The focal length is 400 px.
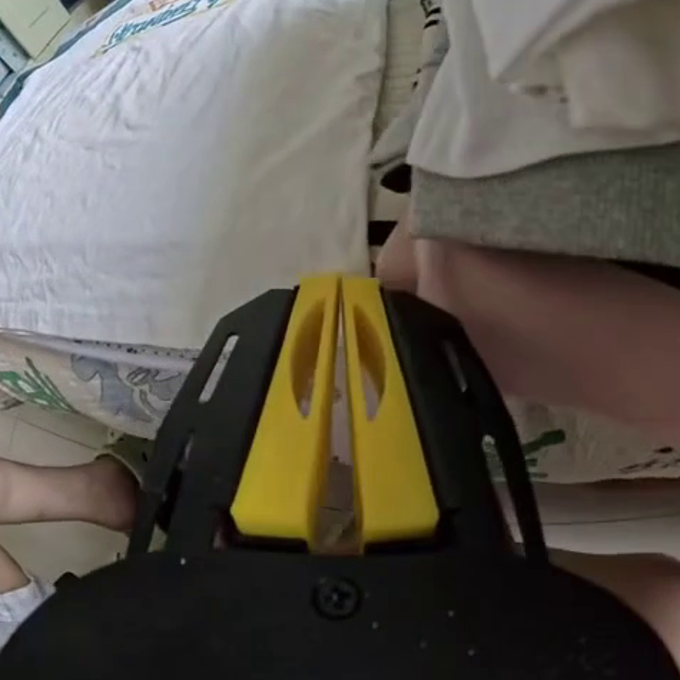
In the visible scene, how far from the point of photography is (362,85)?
0.902 ft

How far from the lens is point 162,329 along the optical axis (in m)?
0.251

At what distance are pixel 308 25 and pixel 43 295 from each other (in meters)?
0.367

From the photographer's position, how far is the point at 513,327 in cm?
15.0

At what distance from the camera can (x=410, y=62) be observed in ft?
0.954

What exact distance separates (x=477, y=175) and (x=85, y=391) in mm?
415

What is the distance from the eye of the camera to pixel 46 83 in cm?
48.6

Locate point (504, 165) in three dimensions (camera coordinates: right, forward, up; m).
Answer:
(0.055, 0.118, 0.056)

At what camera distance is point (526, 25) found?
0.209 ft

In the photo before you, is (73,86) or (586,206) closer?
(586,206)

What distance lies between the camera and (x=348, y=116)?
0.265 metres

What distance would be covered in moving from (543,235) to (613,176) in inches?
1.16

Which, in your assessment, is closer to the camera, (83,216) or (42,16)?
(83,216)

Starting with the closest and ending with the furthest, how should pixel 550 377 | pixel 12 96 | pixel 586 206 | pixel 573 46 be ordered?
pixel 573 46
pixel 586 206
pixel 550 377
pixel 12 96

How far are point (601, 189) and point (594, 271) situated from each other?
0.035 meters

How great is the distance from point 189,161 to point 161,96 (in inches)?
5.29

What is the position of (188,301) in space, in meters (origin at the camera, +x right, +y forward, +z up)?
(-0.099, 0.251, 0.023)

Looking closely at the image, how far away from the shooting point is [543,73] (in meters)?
0.076

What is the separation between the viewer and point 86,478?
0.672m

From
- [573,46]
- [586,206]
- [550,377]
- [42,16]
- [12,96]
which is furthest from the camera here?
[42,16]

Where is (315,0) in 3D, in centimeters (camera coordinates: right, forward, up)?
(-2.9, 34.8, 37.7)

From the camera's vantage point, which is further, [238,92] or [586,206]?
[238,92]

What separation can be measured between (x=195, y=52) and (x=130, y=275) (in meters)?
0.292
